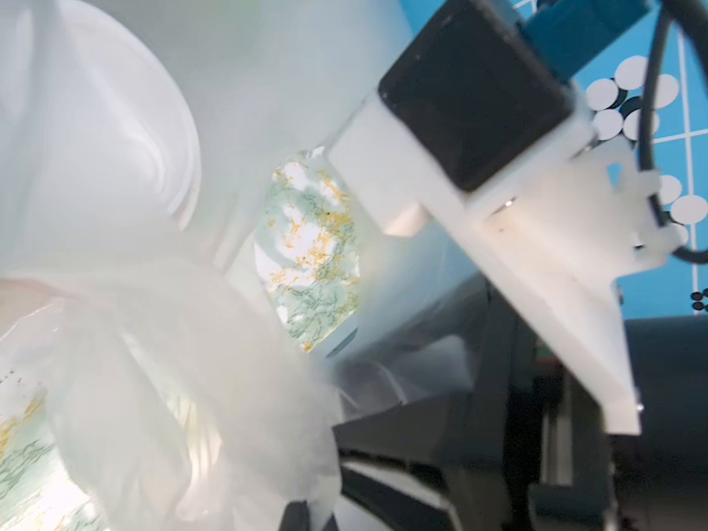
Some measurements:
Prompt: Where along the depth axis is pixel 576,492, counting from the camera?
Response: Approximately 92 millimetres

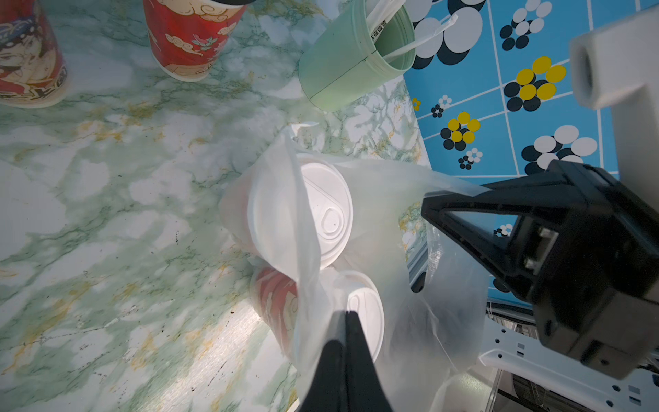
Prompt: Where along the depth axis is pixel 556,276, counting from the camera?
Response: Approximately 132 millimetres

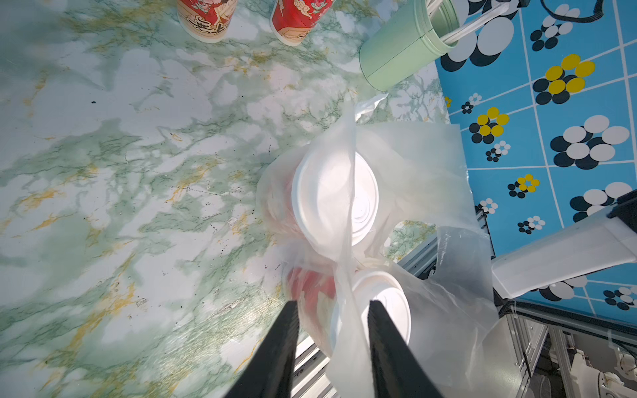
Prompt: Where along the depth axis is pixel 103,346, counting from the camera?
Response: Approximately 229 millimetres

